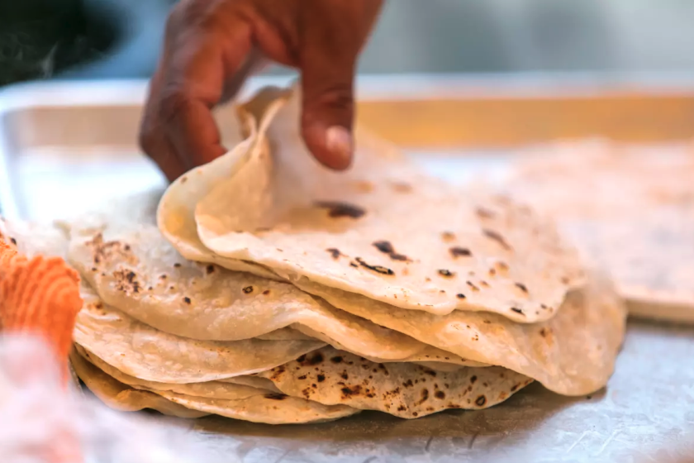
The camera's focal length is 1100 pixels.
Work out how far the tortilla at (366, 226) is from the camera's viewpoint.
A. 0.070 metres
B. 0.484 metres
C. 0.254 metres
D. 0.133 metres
B
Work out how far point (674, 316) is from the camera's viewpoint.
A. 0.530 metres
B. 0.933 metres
A
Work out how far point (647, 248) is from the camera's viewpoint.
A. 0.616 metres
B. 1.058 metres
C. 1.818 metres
A
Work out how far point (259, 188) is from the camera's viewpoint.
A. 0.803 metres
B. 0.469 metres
B
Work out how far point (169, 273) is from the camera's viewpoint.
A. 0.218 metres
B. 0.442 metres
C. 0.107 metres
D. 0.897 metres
B
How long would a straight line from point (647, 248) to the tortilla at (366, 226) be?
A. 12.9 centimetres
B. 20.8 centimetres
B
